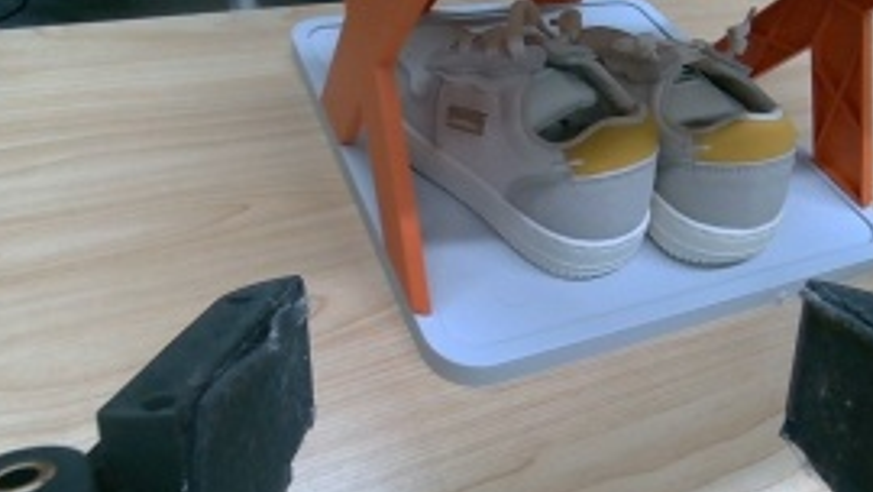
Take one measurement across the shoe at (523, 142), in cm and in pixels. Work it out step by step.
True size ≈ 8.1 cm
Endpoints: (472, 206), (594, 55)
Size in the image = √((594 − 472)² + (206 − 55)²) = 194 px
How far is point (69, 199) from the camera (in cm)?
30.2
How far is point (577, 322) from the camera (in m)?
0.279
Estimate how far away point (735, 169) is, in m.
0.275
